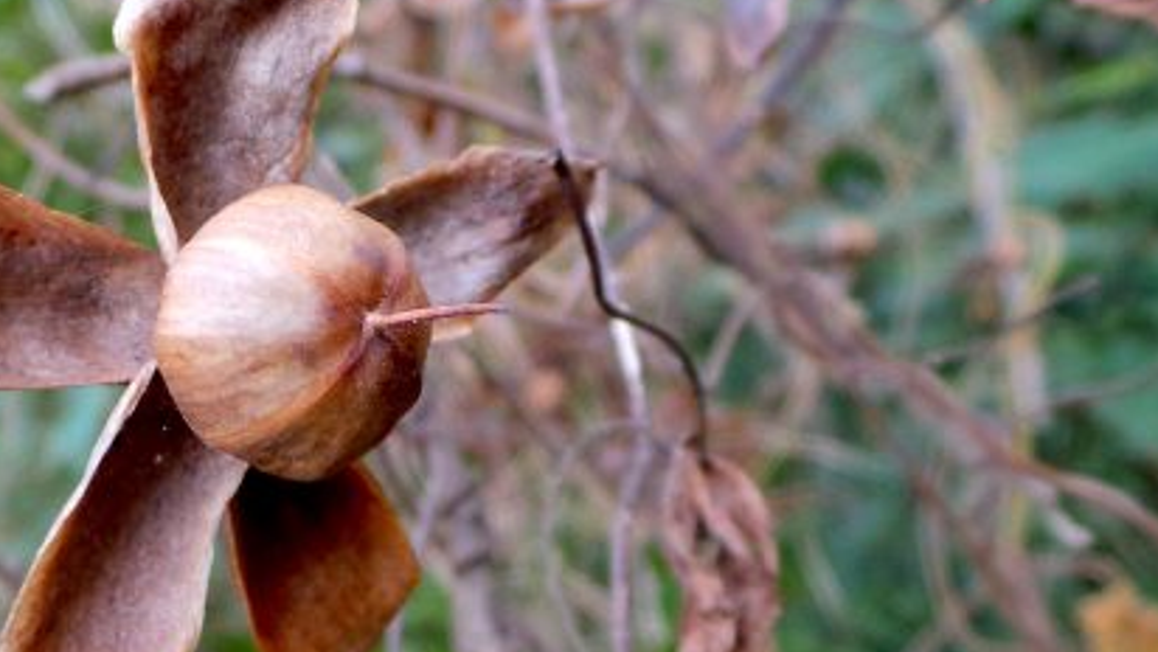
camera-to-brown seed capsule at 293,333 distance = 10.9 centimeters
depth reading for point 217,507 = 11.9 centimeters
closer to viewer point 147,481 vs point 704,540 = point 147,481
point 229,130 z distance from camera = 12.2 centimeters
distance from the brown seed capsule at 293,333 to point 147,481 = 1.6 centimeters
